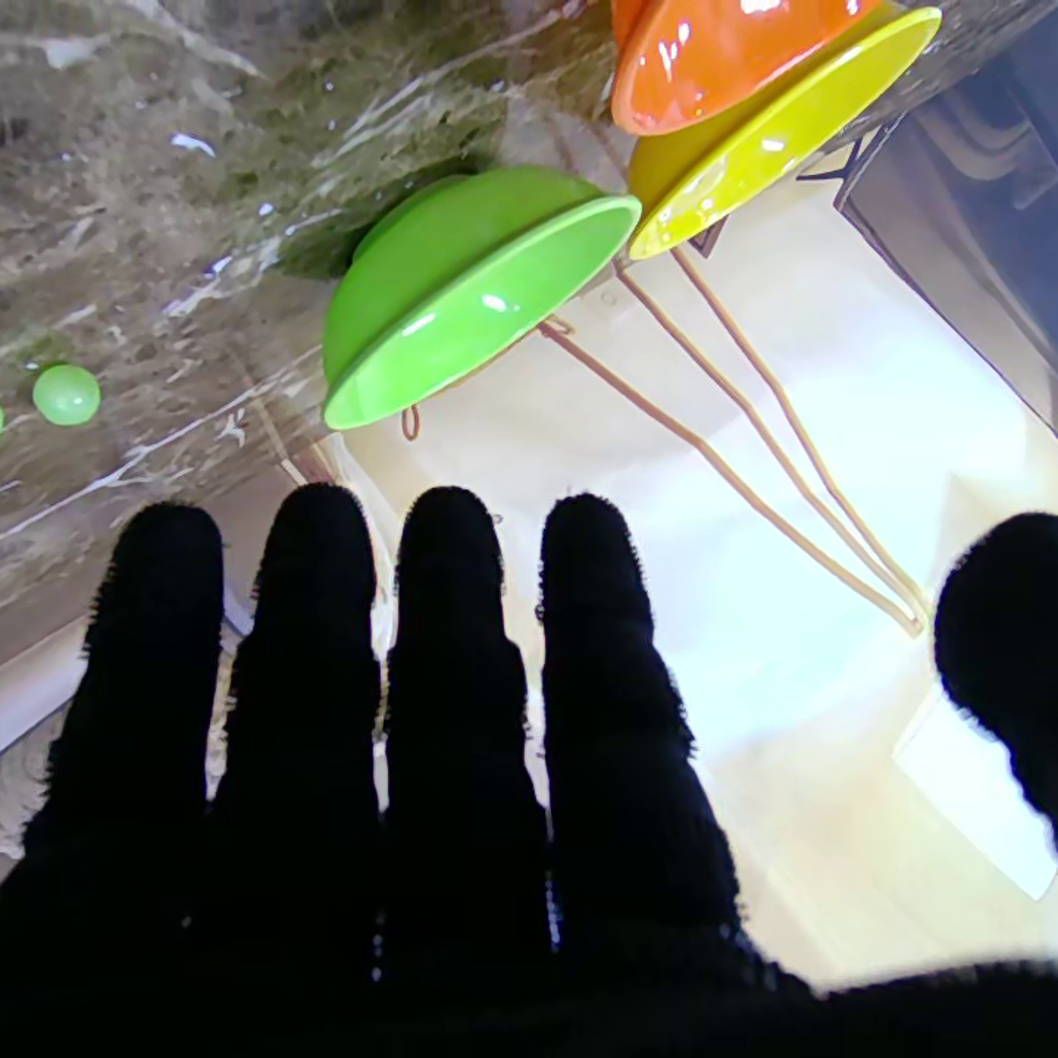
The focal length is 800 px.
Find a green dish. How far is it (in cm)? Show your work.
Location: (497, 240)
Endpoints: (326, 372), (580, 179)
Span in pixels = √((580 − 326)² + (372 − 179)²) = 319 px
Actual span ≈ 11.1 cm
Depth = focal length × actual span ÷ span in pixels = 800 × 11.1 ÷ 319 = 27.8 cm
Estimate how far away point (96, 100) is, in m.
0.162
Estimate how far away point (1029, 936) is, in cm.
69.5
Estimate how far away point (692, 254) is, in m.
0.848
